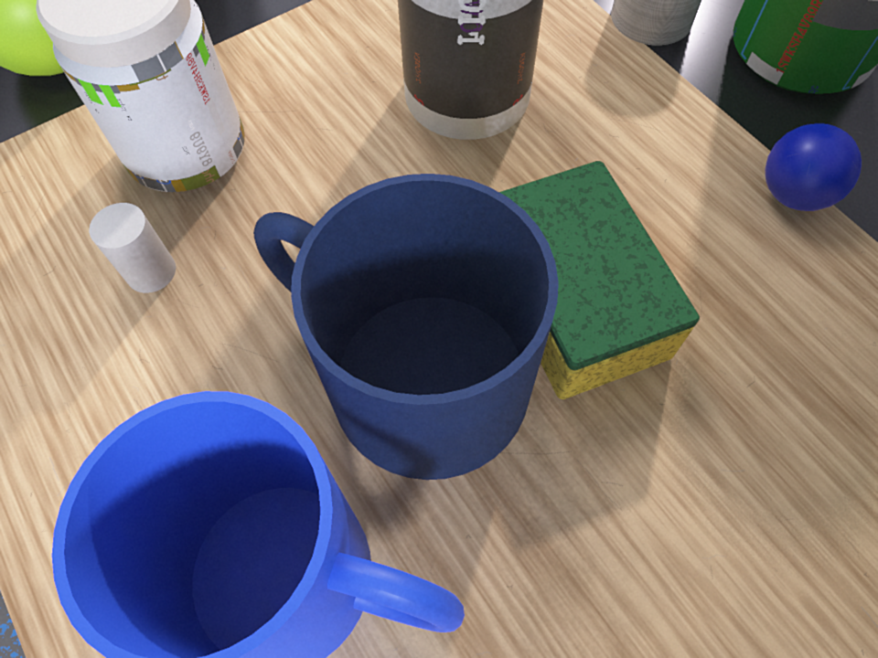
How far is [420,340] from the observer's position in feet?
1.006

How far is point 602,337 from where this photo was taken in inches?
10.57

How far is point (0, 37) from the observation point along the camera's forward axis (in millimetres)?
343

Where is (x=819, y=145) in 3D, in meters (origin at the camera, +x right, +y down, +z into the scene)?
(0.168, -0.081, 0.308)

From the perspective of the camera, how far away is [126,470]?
19.9 cm

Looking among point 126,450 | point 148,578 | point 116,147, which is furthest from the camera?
point 116,147

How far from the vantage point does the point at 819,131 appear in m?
0.312

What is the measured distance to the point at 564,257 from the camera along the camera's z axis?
28.5cm

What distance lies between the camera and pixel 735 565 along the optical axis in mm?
267

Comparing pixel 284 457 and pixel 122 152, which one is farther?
pixel 122 152

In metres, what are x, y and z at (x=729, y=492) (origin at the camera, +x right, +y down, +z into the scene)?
(0.116, 0.065, 0.279)

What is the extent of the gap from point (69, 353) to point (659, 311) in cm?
25.4

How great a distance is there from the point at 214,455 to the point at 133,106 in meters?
0.158

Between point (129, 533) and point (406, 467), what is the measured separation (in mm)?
100

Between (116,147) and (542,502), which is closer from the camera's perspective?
(542,502)

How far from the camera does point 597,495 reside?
0.916 ft

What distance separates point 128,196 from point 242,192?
0.057 metres

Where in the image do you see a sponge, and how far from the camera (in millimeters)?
[603,282], 279 millimeters
